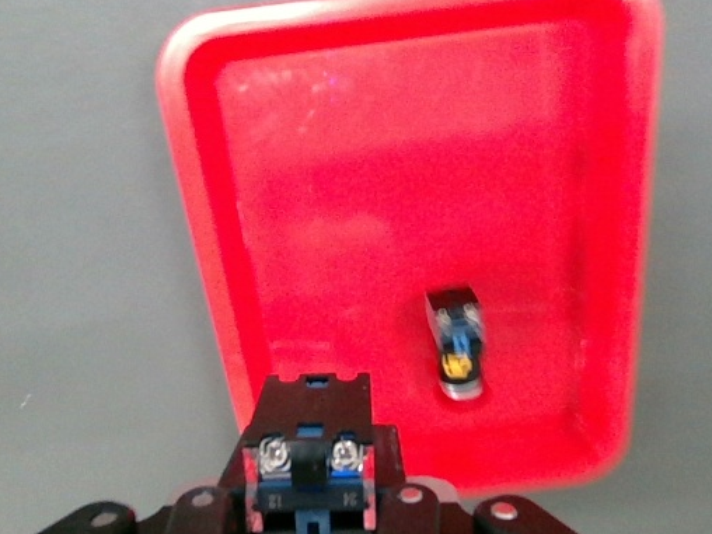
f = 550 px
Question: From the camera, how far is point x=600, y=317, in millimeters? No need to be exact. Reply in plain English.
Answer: I'd estimate 359 mm.

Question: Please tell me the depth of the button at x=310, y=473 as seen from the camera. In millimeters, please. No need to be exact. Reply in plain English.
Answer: That's 113 mm.

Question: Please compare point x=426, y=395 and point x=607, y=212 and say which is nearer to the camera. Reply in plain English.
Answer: Going with point x=607, y=212.

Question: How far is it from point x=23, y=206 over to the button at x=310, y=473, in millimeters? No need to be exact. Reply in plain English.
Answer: Somewhere around 307 mm.

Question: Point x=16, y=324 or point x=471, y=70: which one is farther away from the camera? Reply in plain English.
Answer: Point x=16, y=324 is further away.

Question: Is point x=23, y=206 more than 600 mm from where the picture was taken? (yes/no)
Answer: No.

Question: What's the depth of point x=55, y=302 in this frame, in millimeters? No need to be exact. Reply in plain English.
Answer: Estimated at 357 mm.

